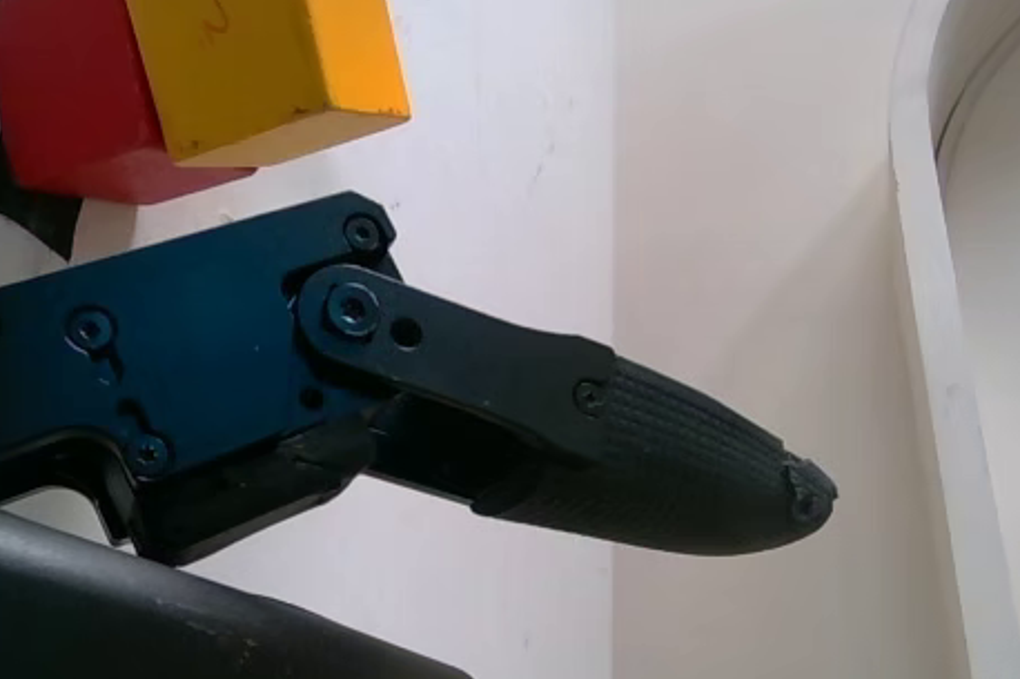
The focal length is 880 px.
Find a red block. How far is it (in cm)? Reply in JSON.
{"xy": [79, 121], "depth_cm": 21.7}
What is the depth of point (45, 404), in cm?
8.0
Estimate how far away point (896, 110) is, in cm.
75.8
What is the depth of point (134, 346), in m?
0.084
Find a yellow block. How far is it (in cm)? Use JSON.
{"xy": [263, 21], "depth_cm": 19.2}
